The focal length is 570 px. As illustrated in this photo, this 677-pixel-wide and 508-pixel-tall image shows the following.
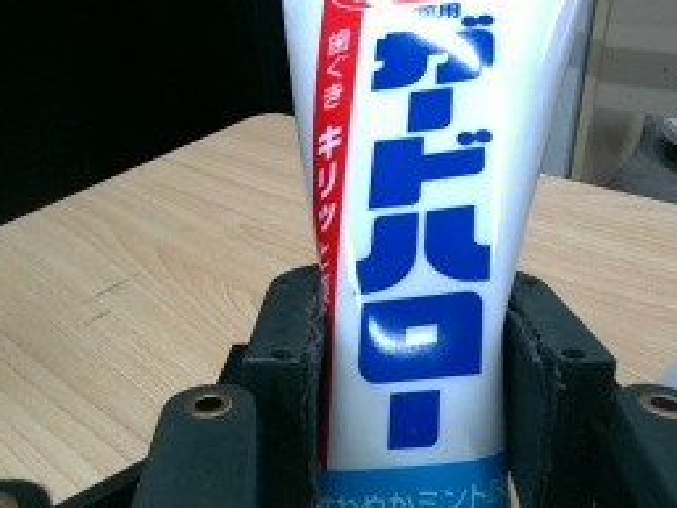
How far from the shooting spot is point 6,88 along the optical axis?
3.582 ft

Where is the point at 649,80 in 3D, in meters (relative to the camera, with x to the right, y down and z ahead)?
(0.668, -0.373, 1.218)

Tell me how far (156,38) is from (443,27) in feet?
4.479

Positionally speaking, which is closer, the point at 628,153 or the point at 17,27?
the point at 17,27

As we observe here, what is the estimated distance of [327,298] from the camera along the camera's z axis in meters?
0.091

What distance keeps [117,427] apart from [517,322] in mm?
226

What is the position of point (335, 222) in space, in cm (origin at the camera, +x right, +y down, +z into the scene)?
(0.0, -0.5, 9.2)

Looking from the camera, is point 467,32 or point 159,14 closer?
point 467,32

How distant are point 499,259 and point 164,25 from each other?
1400 millimetres

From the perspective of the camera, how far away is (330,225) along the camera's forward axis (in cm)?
9.2

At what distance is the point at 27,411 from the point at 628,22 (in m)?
1.300

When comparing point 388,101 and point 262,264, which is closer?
point 388,101

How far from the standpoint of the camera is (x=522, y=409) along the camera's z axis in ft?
0.257

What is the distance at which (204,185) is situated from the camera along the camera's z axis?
46.7 cm

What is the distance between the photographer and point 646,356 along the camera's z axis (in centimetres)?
26.7

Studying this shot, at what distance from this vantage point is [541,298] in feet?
0.292

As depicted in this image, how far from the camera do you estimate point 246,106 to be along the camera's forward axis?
1570 mm
